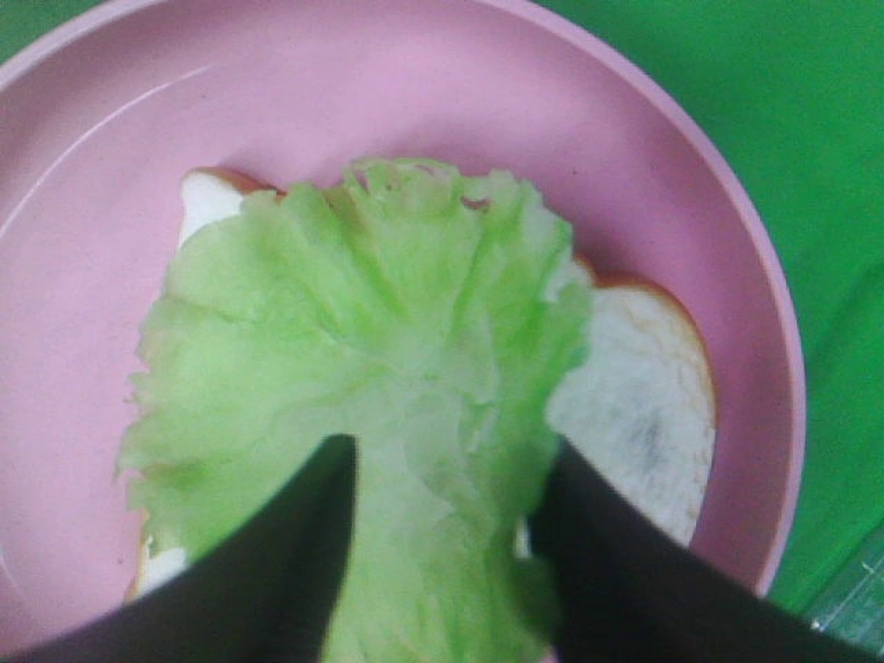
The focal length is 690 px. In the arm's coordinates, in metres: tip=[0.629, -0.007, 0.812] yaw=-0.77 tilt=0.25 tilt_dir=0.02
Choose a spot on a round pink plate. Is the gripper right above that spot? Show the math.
Round pink plate: pixel (281, 90)
Where the gripper would land: (443, 486)
Offset right in the picture: about -0.026 m
Offset up in the picture: about 0.071 m
Picture right, in the arm's axes = (cos(yaw), sin(yaw)) = (cos(-0.77), sin(-0.77)) = (0.718, -0.696)
Picture up, in the arm's axes = (-sin(yaw), cos(yaw)) = (0.696, 0.718)
Move = offset right * picture right + offset up * picture up = -0.026 * (0.718, -0.696) + 0.071 * (0.696, 0.718) = (0.031, 0.069) m
New position = tip + move = (0.629, -0.007) + (0.031, 0.069) = (0.660, 0.062) m
Distance to move = sqrt(0.031^2 + 0.069^2) = 0.076 m
Lined up (within 0.02 m)? 0.076 >= 0.02, so no
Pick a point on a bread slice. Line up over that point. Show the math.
Bread slice: pixel (637, 408)
Where the gripper would land: (443, 486)
Offset right in the picture: about 0.052 m
Offset up in the picture: about 0.001 m
Picture right, in the arm's axes = (cos(yaw), sin(yaw)) = (cos(-0.77), sin(-0.77)) = (0.718, -0.696)
Picture up, in the arm's axes = (-sin(yaw), cos(yaw)) = (0.696, 0.718)
Move = offset right * picture right + offset up * picture up = 0.052 * (0.718, -0.696) + 0.001 * (0.696, 0.718) = (0.038, -0.035) m
New position = tip + move = (0.629, -0.007) + (0.038, -0.035) = (0.667, -0.042) m
Distance to move = sqrt(0.038^2 + (-0.035)^2) = 0.052 m
Lined up to begin with (within 0.02 m)? 0.052 >= 0.02, so no
